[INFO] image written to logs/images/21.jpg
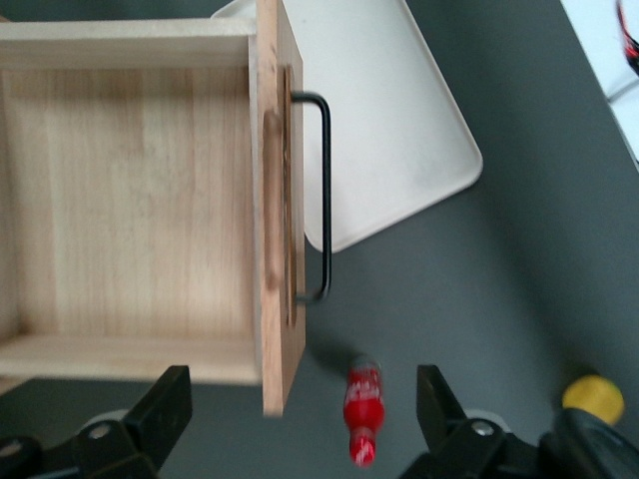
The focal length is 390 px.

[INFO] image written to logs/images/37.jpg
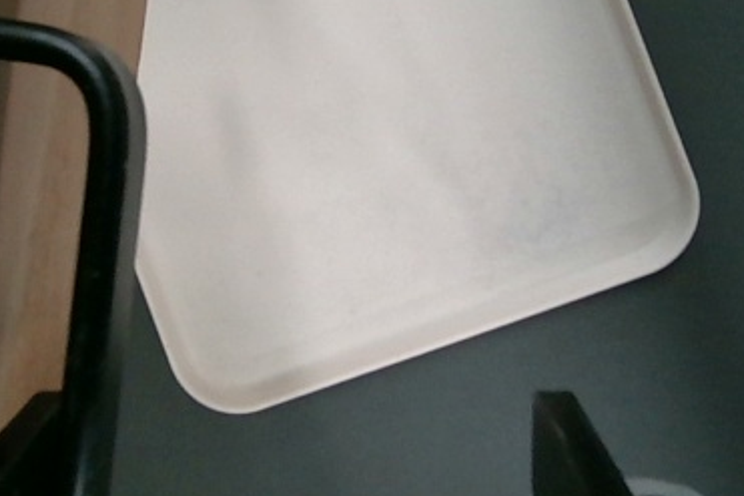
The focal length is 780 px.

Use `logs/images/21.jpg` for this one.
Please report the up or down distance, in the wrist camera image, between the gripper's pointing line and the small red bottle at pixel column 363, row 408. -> 7 inches down.
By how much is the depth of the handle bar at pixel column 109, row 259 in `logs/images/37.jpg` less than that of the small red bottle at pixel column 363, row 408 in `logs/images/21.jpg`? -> 13 inches.
